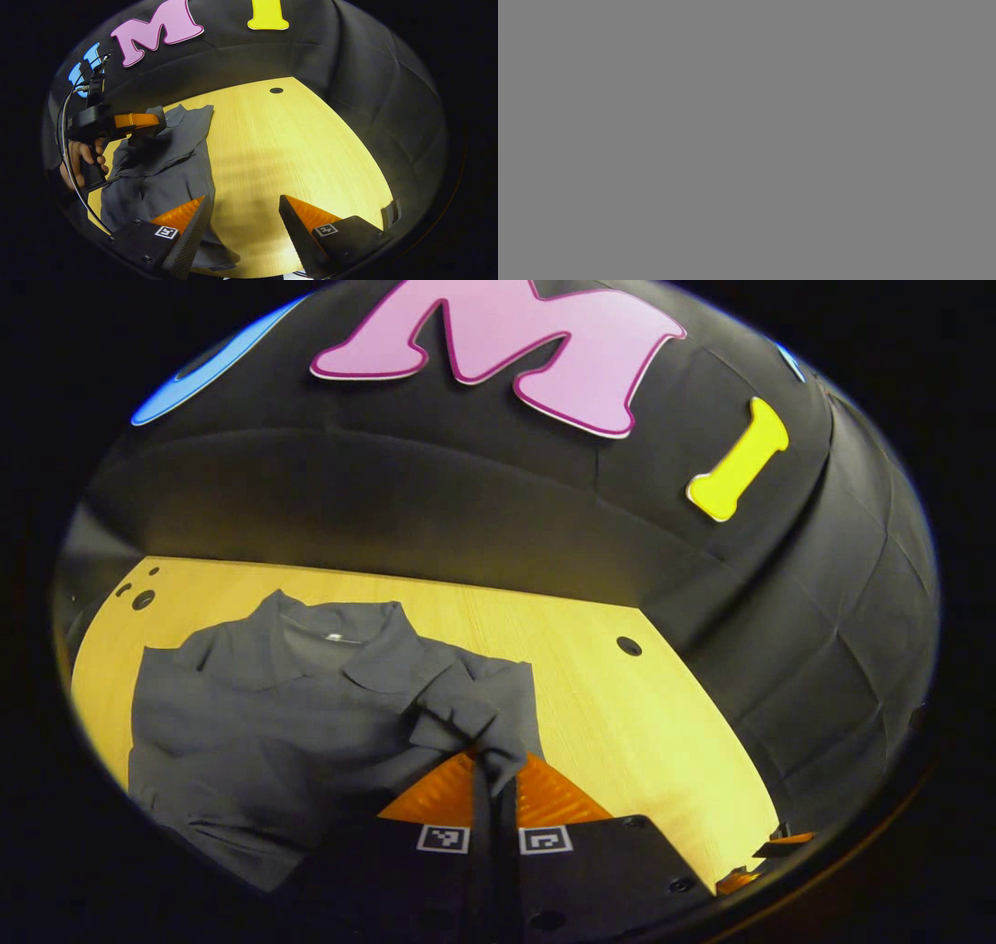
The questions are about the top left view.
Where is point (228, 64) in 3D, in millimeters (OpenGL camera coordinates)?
(-79, 352, -475)

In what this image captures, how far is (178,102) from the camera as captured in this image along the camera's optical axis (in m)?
0.603

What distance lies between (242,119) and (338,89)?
43.2cm

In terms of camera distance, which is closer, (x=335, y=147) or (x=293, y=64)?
(x=335, y=147)

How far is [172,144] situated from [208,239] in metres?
0.314

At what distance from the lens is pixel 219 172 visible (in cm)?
28.8

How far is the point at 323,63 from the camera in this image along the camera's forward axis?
43.8 cm

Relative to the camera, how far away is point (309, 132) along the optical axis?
1.077 feet

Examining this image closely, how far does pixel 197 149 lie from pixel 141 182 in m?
0.209

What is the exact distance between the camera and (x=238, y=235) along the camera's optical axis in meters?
0.184

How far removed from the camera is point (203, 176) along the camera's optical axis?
276mm

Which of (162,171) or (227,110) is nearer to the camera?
(162,171)

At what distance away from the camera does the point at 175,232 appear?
6.0cm

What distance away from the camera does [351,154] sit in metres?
0.255

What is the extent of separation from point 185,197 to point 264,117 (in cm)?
32.2

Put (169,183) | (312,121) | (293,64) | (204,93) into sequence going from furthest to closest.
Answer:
(204,93) > (293,64) > (312,121) > (169,183)

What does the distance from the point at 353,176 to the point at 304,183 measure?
0.117 m

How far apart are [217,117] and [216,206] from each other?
1.046 feet

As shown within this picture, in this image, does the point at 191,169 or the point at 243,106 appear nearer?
the point at 191,169

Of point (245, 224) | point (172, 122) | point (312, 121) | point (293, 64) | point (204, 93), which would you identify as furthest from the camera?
point (204, 93)

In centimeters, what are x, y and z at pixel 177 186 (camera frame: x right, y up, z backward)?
(-16.0, -12.0, -26.1)

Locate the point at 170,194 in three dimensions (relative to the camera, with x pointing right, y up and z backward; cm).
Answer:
(-17.4, -14.1, -24.7)

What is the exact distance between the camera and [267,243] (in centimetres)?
16.6
